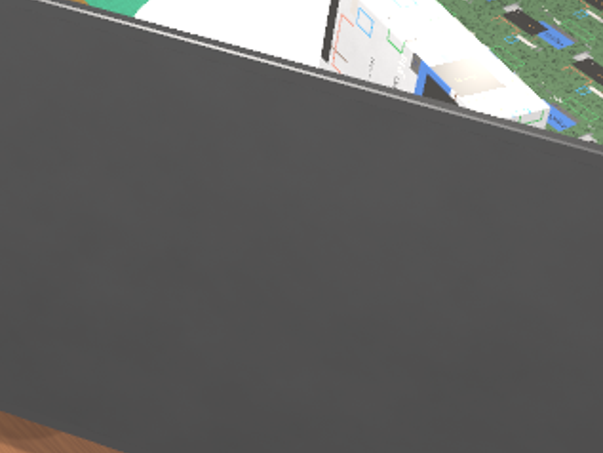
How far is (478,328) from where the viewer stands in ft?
3.140

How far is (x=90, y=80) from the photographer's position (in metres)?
0.931

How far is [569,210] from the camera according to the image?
893 mm

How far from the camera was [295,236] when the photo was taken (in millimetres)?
956

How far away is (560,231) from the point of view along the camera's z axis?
0.902 metres

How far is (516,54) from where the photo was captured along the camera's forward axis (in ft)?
9.529

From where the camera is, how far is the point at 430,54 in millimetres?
1322
